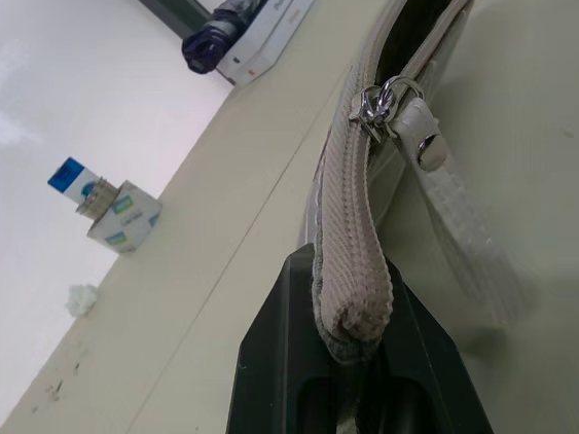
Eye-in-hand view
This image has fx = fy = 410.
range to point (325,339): 6.1 centimeters
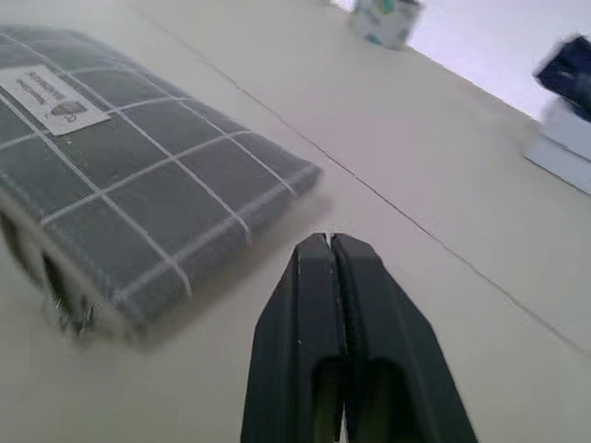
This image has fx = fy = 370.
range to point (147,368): 14.2 centimeters
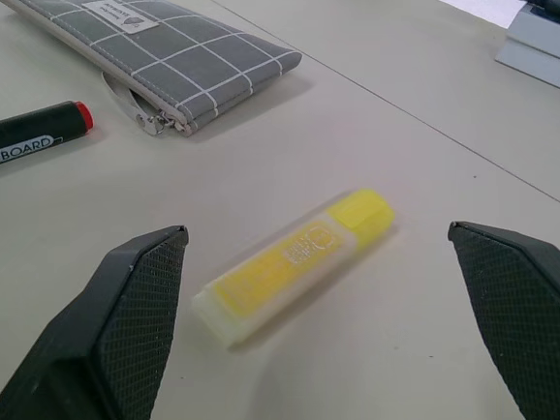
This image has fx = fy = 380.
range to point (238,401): 13.6 centimeters
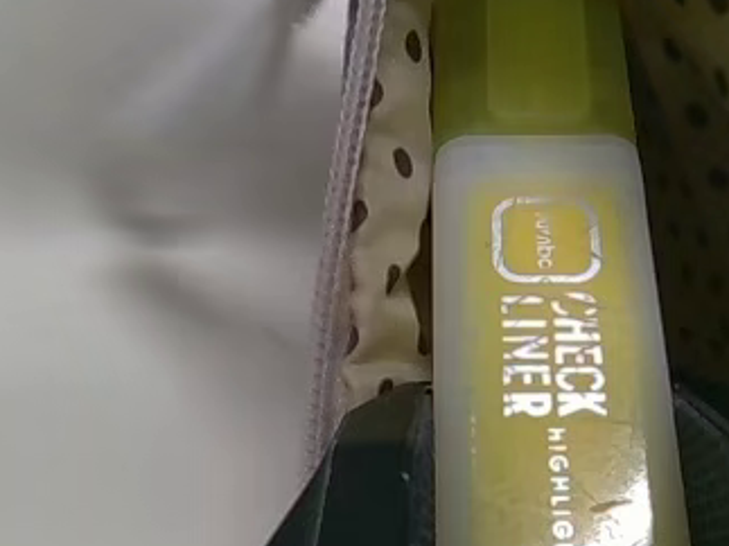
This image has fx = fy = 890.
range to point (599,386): 8.3 centimeters
